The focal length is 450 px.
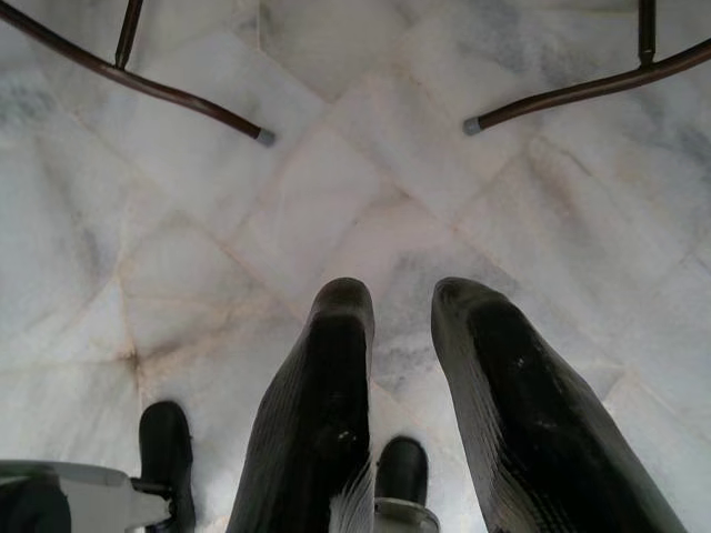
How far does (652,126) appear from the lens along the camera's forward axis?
71.0 centimetres

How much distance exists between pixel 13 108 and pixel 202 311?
532 millimetres

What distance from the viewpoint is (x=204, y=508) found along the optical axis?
0.651 m

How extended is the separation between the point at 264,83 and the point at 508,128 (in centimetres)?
42.0

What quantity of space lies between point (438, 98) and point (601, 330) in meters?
0.445

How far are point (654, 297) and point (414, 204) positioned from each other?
0.381 metres

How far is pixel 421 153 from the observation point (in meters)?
0.725

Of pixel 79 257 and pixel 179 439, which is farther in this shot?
pixel 79 257

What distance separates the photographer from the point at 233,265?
28.03 inches

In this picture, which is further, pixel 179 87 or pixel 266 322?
pixel 179 87

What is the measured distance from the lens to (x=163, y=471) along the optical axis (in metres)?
0.602

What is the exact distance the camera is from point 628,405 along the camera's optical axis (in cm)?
63.8

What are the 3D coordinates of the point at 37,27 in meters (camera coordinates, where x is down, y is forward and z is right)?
(-0.310, 0.576, -0.411)

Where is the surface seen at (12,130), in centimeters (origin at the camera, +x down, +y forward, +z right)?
(-24.4, 79.7, -61.3)

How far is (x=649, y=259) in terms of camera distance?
0.670 metres

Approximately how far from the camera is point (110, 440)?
67.8 centimetres

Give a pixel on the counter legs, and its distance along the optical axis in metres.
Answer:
[168,96], 0.656 metres
